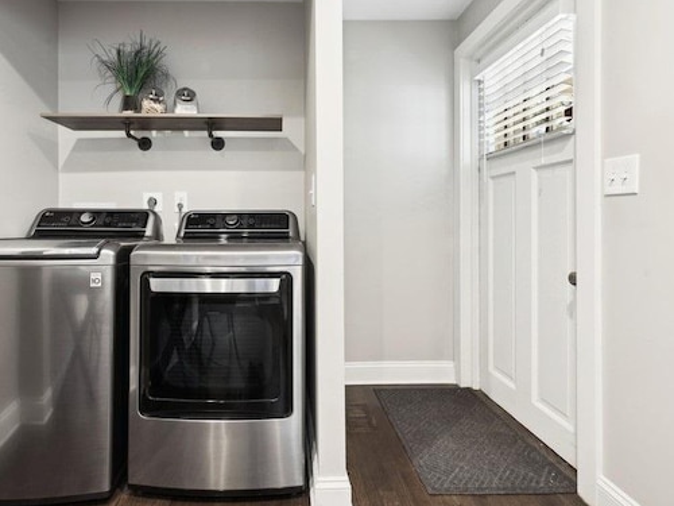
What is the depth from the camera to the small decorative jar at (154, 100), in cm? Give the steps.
Opposite edges: (140, 106), (166, 106)
True span across the view ≈ 13.0 cm
Span in the image = 166 - 140 = 26 px
Focal length ≈ 450 px
Depth = focal length · true span / span in the image = 450 · 13.0 / 26 = 225.0 cm
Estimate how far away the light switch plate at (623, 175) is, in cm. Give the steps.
Opposite edges: (622, 155), (622, 195)
True span across the view ≈ 12.7 cm
Span in the image = 195 - 155 = 40 px
Depth = focal length · true span / span in the image = 450 · 12.7 / 40 = 142.9 cm
